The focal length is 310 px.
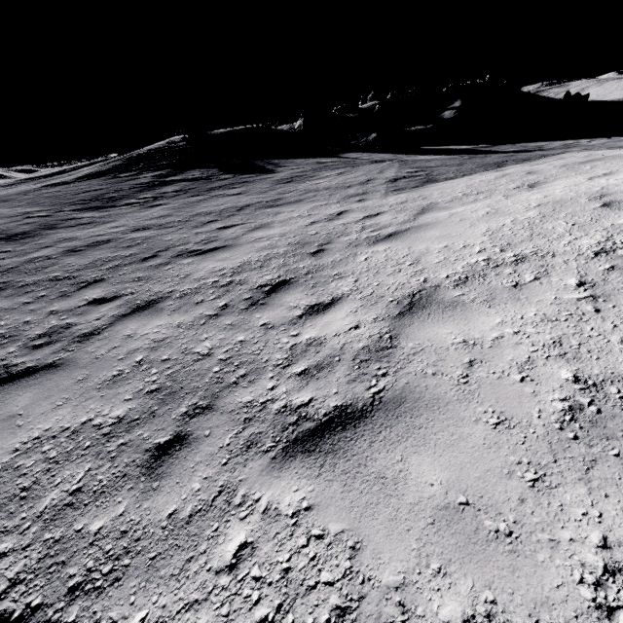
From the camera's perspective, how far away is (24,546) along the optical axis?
6.81ft

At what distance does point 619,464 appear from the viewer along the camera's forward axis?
1.62 metres

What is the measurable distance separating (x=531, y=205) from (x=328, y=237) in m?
3.46

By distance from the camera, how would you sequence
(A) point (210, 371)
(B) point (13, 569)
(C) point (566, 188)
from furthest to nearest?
(C) point (566, 188)
(A) point (210, 371)
(B) point (13, 569)

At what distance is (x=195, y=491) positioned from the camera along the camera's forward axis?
2.21 m

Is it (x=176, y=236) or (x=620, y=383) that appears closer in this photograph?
(x=620, y=383)

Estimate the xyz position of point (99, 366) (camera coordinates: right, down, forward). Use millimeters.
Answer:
(-2533, 658, 3727)

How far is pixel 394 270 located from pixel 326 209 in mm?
4971

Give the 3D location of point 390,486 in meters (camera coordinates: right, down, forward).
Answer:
(0.47, 1.04, 1.85)

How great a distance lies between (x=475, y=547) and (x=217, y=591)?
135cm

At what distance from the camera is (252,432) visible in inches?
100

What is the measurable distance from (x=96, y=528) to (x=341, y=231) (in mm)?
5916

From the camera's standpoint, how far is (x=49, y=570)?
193 cm

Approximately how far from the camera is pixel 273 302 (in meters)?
4.40

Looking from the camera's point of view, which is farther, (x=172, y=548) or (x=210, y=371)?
(x=210, y=371)

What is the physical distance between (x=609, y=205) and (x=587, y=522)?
4357 mm

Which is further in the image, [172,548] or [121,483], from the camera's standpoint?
[121,483]

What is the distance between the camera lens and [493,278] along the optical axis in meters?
3.42

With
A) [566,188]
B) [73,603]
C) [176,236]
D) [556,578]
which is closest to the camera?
[556,578]

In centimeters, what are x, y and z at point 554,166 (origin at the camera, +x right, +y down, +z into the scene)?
(581, -346, 745)

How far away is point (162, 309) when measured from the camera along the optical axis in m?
4.81

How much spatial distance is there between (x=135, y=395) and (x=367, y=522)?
2.58 meters

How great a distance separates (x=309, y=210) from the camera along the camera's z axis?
8.95 meters
